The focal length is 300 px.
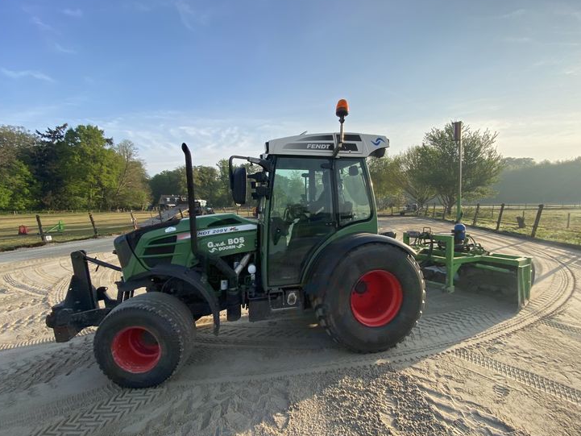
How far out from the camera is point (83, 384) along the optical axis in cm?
294

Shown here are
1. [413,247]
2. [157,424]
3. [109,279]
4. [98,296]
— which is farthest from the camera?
[109,279]

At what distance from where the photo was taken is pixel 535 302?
4457mm

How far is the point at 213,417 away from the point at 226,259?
4.94ft

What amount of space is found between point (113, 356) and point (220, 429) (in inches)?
48.4

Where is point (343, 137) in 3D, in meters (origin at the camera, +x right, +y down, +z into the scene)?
(0.59, -0.88, 3.25)

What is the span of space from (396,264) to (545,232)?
13.1m

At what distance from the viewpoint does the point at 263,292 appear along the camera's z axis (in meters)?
3.38

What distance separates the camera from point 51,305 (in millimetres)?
5290

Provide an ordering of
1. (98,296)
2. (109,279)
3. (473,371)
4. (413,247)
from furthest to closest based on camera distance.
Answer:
(109,279) → (413,247) → (98,296) → (473,371)

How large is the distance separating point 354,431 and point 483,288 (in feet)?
12.1

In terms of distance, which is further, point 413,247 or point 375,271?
point 413,247

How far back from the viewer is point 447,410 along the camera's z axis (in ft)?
7.68

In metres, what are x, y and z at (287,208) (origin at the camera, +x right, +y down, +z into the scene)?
(-0.03, -0.11, 3.28)

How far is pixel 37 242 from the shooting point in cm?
1283

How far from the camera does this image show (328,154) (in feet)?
10.9

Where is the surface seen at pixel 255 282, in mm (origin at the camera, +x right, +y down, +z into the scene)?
(-396, 729, 3395)

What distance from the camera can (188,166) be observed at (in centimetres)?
274

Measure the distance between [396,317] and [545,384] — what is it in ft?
4.41

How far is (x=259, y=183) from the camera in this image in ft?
10.7

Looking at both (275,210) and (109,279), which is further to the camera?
(109,279)

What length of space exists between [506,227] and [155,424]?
17020mm

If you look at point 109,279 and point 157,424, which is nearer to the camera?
point 157,424
